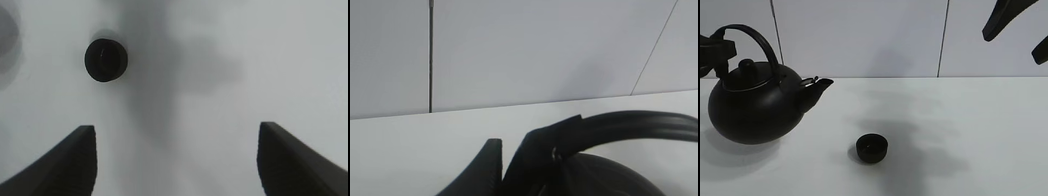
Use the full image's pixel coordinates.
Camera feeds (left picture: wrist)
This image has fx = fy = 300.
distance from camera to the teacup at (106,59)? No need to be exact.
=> 32 centimeters
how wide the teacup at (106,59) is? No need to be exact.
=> 5 centimeters
